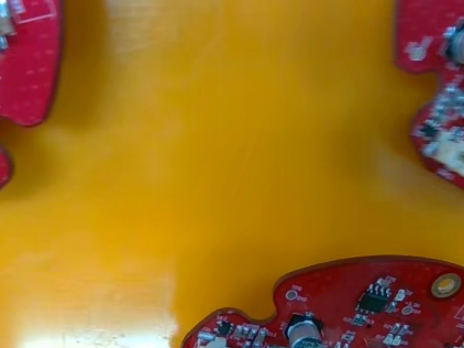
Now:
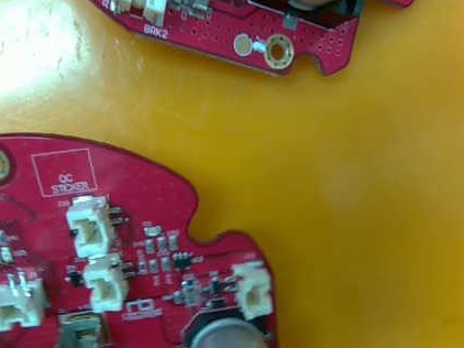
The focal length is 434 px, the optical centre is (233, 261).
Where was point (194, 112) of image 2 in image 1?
[426, 218]
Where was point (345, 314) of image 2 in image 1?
out of view
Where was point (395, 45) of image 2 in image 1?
out of view
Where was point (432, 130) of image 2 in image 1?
out of view
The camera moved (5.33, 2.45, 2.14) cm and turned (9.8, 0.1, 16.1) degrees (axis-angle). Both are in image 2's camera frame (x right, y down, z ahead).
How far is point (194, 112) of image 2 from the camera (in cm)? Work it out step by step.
Match in image 1: (426, 218)
Lens distortion: small
Corrected for the turn = (426, 218) rotated by (-9.8, -0.1, -16.1) degrees = (414, 240)
Parallax in x = 414 - 194 = 220 px
Pixels from centre = 414 - 233 = 181 px
Depth = (focal length * move right - pixels from centre * move ahead) / parallax = (434 * 5.33 - 181 * 2.14) / 220 = (2313.22 - 387.34) / 220 = 1925.88 / 220 = 8.8 cm
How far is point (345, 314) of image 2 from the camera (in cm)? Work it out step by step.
Match in image 1: out of view, so can't triangulate
Depth by eye ≈ 10.4 cm
